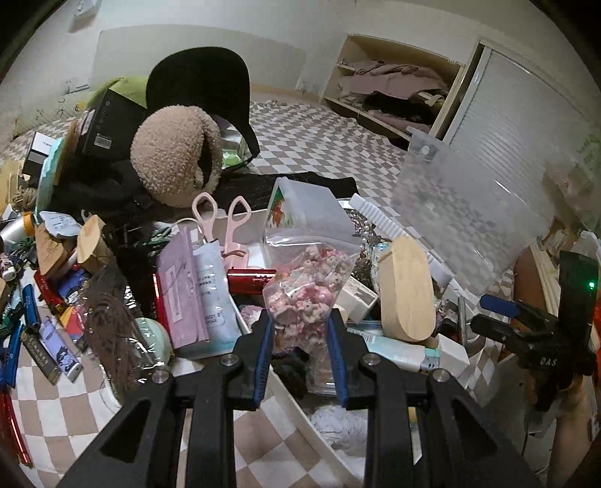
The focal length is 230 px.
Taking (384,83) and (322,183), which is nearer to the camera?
(322,183)

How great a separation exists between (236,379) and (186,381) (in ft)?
0.062

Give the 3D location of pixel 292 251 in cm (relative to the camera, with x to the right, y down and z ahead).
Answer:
(-0.4, -0.4, 14.5)

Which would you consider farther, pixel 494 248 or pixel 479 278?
pixel 479 278

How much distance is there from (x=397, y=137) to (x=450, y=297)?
1088 mm

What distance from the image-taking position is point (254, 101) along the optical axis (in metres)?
0.904

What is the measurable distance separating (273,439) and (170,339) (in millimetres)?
121

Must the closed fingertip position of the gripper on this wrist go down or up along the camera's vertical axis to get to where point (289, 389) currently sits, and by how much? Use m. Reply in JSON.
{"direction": "down", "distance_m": 0.059}

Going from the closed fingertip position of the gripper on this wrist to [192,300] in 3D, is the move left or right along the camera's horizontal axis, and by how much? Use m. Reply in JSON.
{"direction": "left", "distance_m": 0.079}

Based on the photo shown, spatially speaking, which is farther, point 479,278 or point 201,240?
point 479,278

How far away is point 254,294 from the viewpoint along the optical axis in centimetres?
19.9

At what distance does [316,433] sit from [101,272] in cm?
22.3

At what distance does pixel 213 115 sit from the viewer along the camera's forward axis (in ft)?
1.127

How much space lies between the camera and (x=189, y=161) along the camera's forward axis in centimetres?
24.7

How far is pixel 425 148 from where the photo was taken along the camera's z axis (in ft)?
1.286

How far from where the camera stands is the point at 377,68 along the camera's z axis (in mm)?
913

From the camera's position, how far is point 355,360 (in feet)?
0.260

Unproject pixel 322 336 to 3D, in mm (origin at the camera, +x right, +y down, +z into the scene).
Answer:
(13, 42, 118)

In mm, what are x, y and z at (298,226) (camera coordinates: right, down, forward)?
(0, -27, 199)

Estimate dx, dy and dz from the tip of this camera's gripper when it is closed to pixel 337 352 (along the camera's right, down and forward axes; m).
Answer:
(0.016, 0.003, -0.045)

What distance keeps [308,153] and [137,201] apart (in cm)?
49.6

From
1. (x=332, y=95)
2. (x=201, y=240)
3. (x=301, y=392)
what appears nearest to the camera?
(x=301, y=392)

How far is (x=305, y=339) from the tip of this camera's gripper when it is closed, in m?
0.017

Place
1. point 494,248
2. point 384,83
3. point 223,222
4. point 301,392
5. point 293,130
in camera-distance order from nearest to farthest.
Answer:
point 301,392, point 223,222, point 494,248, point 293,130, point 384,83

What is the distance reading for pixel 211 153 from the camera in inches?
11.90

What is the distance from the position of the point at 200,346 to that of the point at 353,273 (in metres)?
0.152

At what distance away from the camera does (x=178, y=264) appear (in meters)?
0.174
